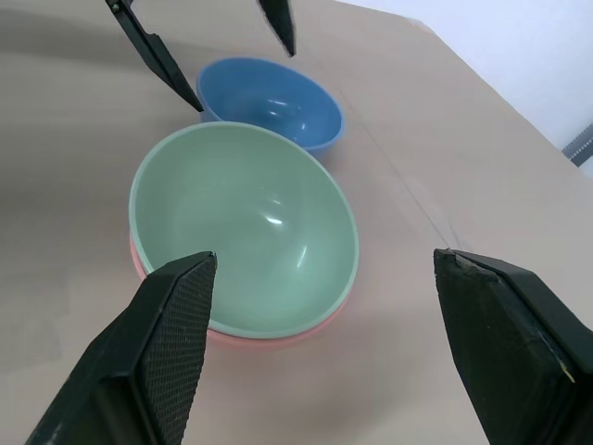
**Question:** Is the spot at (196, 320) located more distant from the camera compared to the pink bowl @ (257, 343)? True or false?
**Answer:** False

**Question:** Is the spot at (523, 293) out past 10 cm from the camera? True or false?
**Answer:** False

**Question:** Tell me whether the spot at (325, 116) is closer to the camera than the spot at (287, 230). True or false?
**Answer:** False

